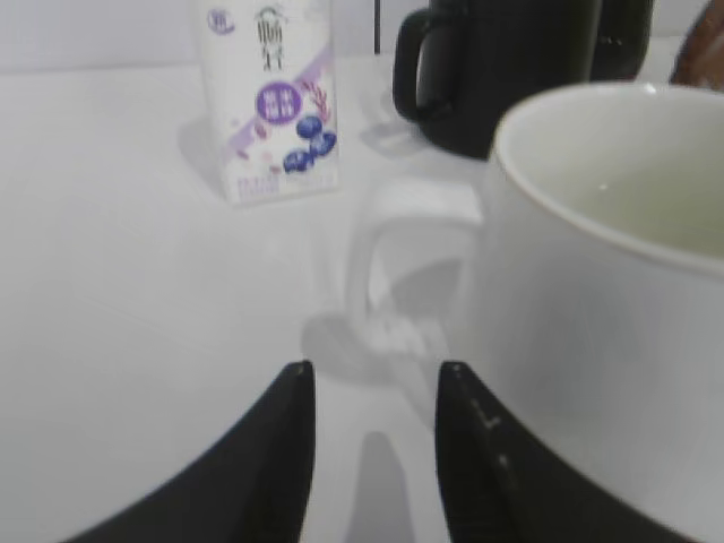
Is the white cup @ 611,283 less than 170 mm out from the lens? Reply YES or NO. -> YES
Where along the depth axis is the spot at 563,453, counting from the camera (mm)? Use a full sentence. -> The z-distance from the camera to the spot at 563,453 is 123 mm.
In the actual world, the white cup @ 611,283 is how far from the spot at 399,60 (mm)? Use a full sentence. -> The 3D distance between the white cup @ 611,283 and the spot at 399,60 comes to 187 mm.
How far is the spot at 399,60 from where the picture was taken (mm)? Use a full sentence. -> Looking through the camera, the spot at 399,60 is about 256 mm away.
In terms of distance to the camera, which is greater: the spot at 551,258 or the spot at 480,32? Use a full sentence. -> From the camera's viewpoint, the farther of the spot at 551,258 and the spot at 480,32 is the spot at 480,32.
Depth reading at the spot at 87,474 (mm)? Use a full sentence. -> The camera is separated from the spot at 87,474 by 150 mm.
